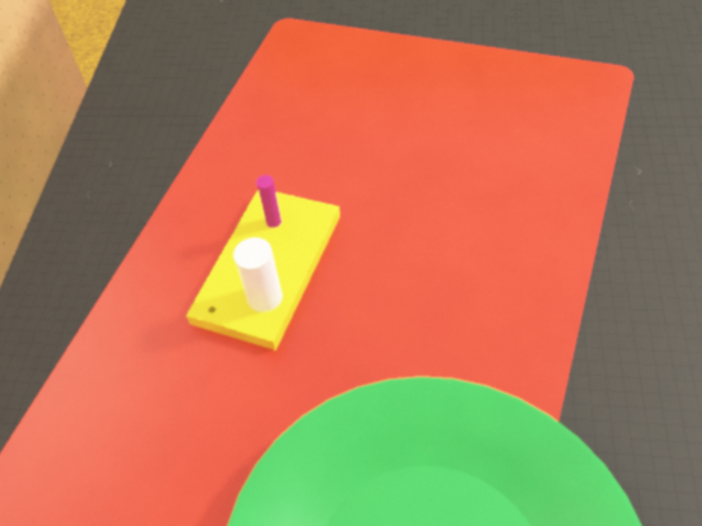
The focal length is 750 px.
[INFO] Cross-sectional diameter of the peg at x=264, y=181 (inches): 0.4 in
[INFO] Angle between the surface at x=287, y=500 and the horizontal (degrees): 28°
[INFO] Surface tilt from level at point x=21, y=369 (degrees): 0°
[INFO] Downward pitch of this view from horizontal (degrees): 53°
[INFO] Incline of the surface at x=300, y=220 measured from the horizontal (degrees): 0°
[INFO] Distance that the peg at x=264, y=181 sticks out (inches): 1.6 in
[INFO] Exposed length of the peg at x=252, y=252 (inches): 1.9 in
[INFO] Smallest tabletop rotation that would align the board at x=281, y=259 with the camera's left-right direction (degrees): 70°
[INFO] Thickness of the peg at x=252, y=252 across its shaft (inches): 0.9 in
